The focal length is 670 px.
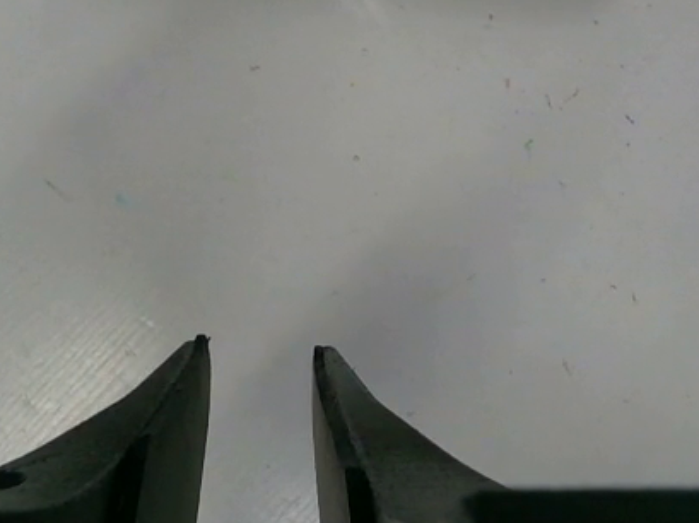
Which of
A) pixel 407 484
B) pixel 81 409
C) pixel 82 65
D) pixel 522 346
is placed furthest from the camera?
pixel 522 346

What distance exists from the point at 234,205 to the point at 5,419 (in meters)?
0.16

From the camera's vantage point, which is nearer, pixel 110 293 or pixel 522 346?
pixel 110 293

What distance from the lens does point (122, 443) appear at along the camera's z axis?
0.09 m

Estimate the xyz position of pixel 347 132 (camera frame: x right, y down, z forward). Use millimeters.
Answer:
(-2, -72, 378)

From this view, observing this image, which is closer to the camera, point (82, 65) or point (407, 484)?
point (407, 484)

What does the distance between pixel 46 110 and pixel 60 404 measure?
0.15 meters

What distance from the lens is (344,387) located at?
0.12 m

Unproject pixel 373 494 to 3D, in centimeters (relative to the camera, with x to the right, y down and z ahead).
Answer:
(0.2, 2.4, 7.0)

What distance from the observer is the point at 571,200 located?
1.317ft

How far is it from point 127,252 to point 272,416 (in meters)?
0.11

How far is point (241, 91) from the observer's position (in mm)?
368

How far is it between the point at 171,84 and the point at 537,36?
0.22 m

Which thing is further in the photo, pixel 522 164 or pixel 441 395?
pixel 522 164

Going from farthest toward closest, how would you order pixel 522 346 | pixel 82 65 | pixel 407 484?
pixel 522 346 > pixel 82 65 > pixel 407 484

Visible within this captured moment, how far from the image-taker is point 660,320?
0.40m

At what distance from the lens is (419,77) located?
1.289 ft

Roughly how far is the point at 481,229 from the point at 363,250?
0.229 ft

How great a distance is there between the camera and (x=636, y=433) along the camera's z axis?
0.39 meters

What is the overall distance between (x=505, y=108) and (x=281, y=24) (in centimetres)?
13.8

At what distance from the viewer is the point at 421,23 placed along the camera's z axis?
0.40 metres

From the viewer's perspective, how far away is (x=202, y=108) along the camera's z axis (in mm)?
361

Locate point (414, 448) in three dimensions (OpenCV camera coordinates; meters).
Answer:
(0.008, 0.025, 0.089)
